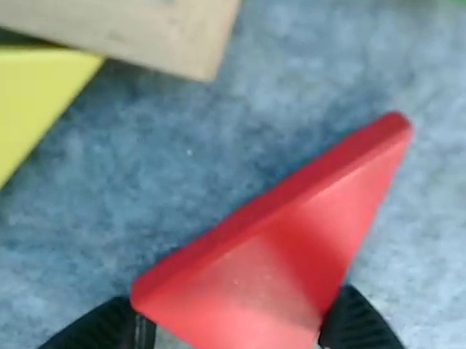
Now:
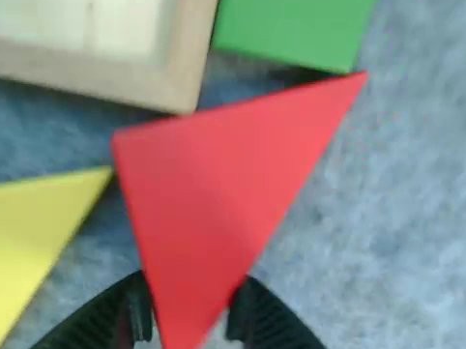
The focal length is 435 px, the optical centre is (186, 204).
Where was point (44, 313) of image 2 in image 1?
[4, 230]
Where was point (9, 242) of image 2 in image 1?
out of view
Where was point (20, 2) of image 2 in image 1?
out of view
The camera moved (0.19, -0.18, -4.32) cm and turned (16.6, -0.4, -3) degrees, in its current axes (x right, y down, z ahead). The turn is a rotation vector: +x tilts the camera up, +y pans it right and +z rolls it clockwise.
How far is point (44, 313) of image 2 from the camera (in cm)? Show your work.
Same point in image 1: (4, 230)
Lens distortion: small
With the camera's turn undone = (4, 230) rotated by (-16.6, 0.4, 3) degrees = (-8, 352)
Disparity in x = -8 − 44 = -52 px
Pixels from centre = -8 − 186 = -194 px
Depth = (focal length × move right − pixels from centre × move ahead) ÷ disparity = (435 × 0.19 − (-194) × (-4.32)) ÷ (-52) = (82.65 − 838.08) ÷ (-52) = -755.43 ÷ (-52) = 14.5 cm
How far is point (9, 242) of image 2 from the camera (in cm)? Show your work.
Same point in image 1: out of view, so can't triangulate
Depth by eye ≈ 12.7 cm
